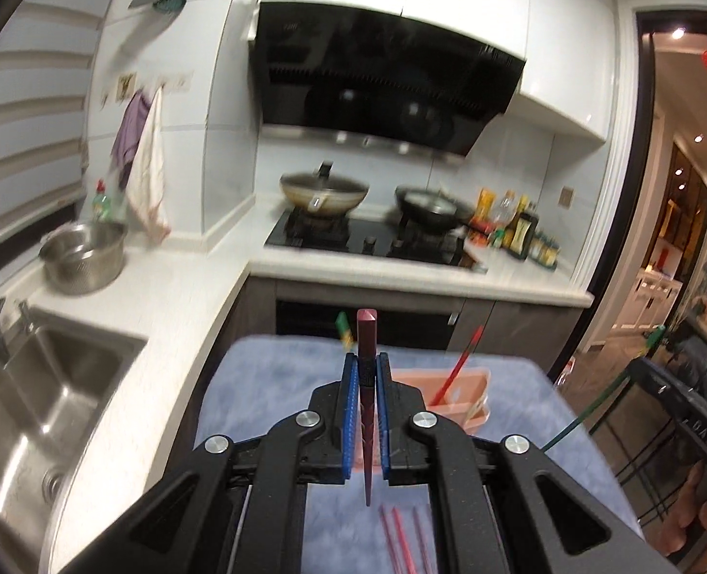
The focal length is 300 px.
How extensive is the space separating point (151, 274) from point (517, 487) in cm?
81.0

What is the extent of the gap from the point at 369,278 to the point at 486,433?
1.730 feet

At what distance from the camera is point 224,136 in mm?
758

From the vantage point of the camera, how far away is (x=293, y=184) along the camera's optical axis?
3.099 feet

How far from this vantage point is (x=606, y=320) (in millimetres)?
1873

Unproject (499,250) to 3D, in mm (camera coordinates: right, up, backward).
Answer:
(683, 173, -1276)

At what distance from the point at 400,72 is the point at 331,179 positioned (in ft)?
1.484

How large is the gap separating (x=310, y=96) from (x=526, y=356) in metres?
1.358

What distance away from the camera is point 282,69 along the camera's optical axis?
0.786 meters

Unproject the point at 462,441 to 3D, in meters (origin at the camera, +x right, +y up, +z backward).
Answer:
(0.026, -0.037, -0.061)

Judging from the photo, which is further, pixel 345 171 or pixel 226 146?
pixel 345 171

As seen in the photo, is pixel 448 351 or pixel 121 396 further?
pixel 448 351

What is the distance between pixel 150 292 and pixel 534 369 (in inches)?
36.33

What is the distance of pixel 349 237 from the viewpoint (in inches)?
41.79

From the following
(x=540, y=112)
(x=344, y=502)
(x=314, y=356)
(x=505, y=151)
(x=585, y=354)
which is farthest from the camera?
(x=585, y=354)

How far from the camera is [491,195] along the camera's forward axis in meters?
1.293

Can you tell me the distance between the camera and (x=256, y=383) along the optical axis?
0.491m

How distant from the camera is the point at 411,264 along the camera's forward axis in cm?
93.2

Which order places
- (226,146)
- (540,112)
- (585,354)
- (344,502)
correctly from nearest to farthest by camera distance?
(344,502), (226,146), (540,112), (585,354)

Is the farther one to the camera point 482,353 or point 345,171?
point 345,171

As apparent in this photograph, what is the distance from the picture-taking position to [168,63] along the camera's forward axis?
50.5 centimetres

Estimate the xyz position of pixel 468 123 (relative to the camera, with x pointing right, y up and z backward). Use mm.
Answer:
(459, 659, -1007)

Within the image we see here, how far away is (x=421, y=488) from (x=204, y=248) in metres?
0.771
